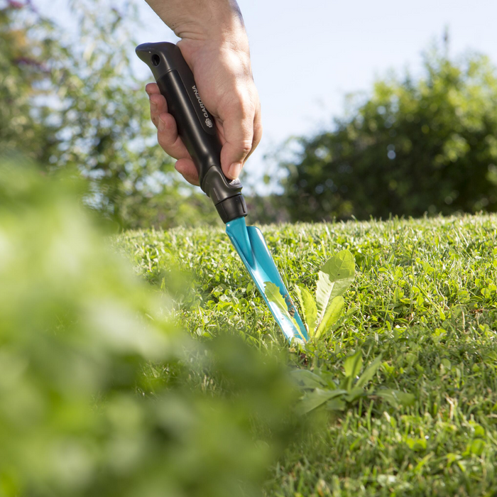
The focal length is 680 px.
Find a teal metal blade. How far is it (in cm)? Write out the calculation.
Pixel: (264, 272)
Edge pixels: (236, 219), (301, 341)
Size in pixels = √((301 - 236)² + (341 - 219)²) = 138 px
True size ≈ 11.8 cm
Depth = focal length × true size / size in pixels = 680 × 11.8 / 138 = 58.1 cm
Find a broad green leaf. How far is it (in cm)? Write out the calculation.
Pixel: (334, 280)
Edge pixels: (316, 326), (348, 250)
Size in pixels = √((348 - 316)² + (326 - 250)²) = 82 px
True size ≈ 6.8 cm
Depth = focal length × true size / size in pixels = 680 × 6.8 / 82 = 56.4 cm
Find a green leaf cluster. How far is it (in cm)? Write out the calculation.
Pixel: (344, 386)
Edge pixels: (302, 388), (410, 393)
Size in pixels = √((410 - 302)² + (393 - 388)²) = 108 px
True size ≈ 7.3 cm
Depth = focal length × true size / size in pixels = 680 × 7.3 / 108 = 46.0 cm
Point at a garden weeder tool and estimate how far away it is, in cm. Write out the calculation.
Pixel: (213, 175)
Edge pixels: (155, 45), (296, 339)
Size in pixels = √((296 - 155)² + (339 - 45)²) = 326 px
True size ≈ 28.1 cm
Depth = focal length × true size / size in pixels = 680 × 28.1 / 326 = 58.6 cm
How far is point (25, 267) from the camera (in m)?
0.271
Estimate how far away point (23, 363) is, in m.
0.270
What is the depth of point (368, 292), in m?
0.609
